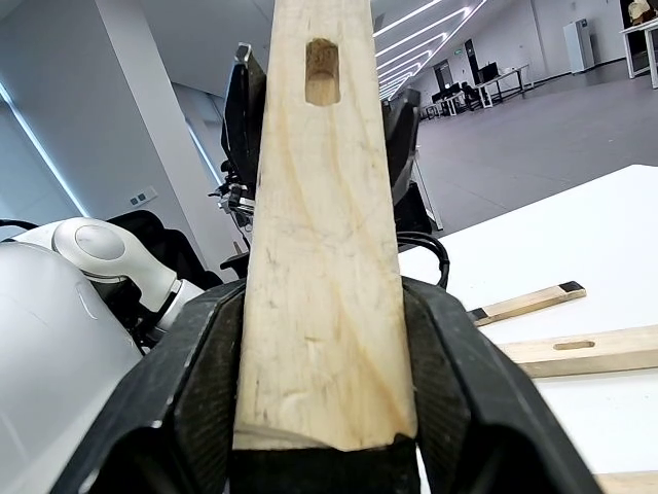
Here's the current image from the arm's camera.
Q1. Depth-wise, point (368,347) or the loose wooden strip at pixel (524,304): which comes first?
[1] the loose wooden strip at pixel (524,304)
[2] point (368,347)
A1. 2

